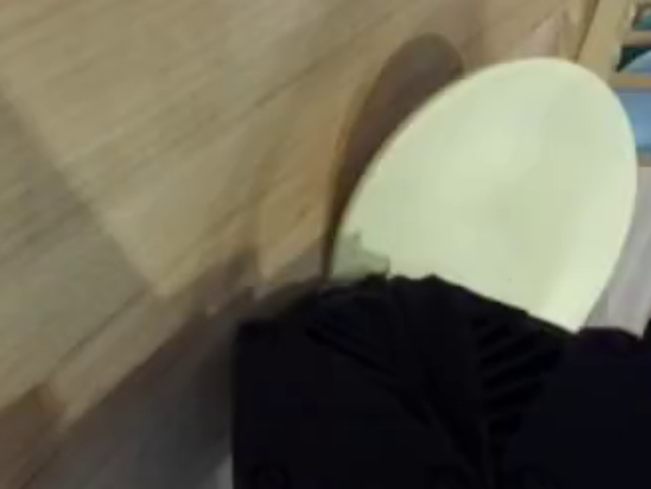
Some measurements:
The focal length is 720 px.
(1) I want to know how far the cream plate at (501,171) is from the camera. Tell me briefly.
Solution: The cream plate at (501,171) appears at a camera distance of 20.8 cm.
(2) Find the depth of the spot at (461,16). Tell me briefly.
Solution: Along the camera's viewing axis, the spot at (461,16) is 24.3 cm out.
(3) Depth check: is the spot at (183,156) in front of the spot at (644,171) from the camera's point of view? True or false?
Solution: True
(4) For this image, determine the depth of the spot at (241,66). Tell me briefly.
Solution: From the lens, the spot at (241,66) is about 14.8 cm away.
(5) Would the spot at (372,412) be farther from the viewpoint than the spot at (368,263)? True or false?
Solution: False
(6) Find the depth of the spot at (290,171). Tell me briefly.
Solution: From where the picture was taken, the spot at (290,171) is about 17.3 cm away.
